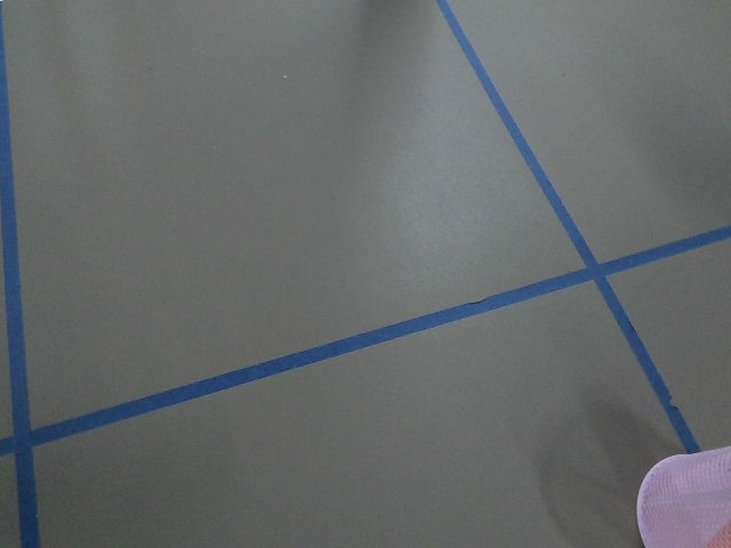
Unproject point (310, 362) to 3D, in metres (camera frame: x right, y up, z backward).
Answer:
(-0.037, -0.058, -0.355)

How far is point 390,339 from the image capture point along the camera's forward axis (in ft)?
1.199

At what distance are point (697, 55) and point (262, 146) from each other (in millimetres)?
423

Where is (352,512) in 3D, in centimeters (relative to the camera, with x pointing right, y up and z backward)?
(-0.8, -14.1, -31.7)

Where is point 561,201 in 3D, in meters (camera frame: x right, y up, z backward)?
(0.156, 0.060, -0.423)

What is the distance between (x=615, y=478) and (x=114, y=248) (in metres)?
0.371

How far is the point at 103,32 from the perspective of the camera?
467 millimetres

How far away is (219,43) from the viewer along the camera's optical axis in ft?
1.541

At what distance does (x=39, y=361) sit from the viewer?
1.123 feet

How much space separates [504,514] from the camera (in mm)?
322

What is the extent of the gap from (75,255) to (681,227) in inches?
18.05

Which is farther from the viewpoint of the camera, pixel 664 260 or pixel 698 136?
pixel 698 136

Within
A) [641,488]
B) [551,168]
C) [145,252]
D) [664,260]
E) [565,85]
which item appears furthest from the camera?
[565,85]

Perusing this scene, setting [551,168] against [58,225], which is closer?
[58,225]

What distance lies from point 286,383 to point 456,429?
0.375 ft

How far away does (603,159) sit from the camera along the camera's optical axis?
44.3cm

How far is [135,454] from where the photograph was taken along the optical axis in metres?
0.322

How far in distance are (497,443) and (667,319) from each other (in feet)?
0.530

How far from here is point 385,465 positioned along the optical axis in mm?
329

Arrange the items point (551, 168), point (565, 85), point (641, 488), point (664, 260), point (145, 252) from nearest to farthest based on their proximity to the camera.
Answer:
1. point (641, 488)
2. point (145, 252)
3. point (664, 260)
4. point (551, 168)
5. point (565, 85)

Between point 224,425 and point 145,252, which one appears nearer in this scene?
point 224,425

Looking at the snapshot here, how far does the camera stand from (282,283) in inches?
14.83

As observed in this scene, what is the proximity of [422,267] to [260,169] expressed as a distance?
0.148 metres
